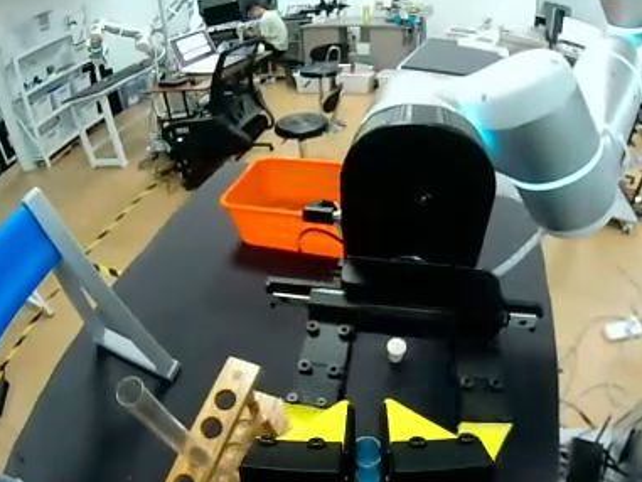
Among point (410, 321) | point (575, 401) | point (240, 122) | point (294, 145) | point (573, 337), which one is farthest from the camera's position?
point (294, 145)

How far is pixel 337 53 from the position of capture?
7.652 feet

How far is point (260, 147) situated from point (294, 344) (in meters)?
2.425

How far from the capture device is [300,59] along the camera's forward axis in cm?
434.5

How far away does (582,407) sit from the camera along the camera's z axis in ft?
3.119

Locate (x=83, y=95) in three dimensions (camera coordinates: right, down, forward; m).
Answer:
(-2.048, -1.264, 2.368)

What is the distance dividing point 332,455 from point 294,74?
13.548ft

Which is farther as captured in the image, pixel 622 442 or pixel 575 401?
pixel 575 401

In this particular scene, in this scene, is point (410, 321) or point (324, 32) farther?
point (324, 32)

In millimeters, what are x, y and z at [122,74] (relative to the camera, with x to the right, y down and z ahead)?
(-1838, -1522, 2638)

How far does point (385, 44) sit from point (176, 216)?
341.0 cm

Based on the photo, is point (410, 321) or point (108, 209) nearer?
point (410, 321)

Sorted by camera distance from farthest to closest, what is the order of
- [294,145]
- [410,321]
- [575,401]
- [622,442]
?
1. [294,145]
2. [575,401]
3. [622,442]
4. [410,321]

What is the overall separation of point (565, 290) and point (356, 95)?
2880 mm

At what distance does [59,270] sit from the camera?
0.341 m

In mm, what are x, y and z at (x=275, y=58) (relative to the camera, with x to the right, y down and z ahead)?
(-677, -2499, 4426)

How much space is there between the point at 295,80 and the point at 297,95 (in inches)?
15.62

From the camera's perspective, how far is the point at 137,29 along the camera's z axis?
2.061 m

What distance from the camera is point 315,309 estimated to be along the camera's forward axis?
0.554 ft

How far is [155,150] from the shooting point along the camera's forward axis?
275.2cm

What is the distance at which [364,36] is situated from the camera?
3492 millimetres

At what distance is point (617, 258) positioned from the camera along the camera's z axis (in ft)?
4.879

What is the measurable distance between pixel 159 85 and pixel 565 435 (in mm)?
2508
